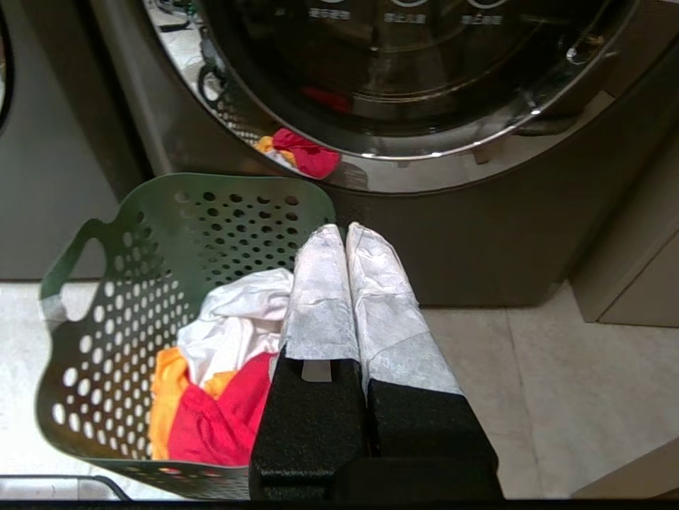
Input: Camera distance of the spot at (x=137, y=271)?
[A] 35 centimetres
[B] 100 centimetres
[C] 171 centimetres
[D] 59 centimetres
Output: [D]
Input: Camera distance of the spot at (x=665, y=423)?
[A] 7 centimetres
[B] 33 centimetres
[C] 15 centimetres
[D] 71 centimetres
Output: [D]
Input: Camera distance of the clothes at (x=233, y=318)?
[A] 70 centimetres
[B] 150 centimetres
Output: [A]
Input: Camera distance of the spot at (x=78, y=121)?
[A] 39 centimetres
[B] 83 centimetres
[C] 57 centimetres
[D] 27 centimetres
Output: [C]
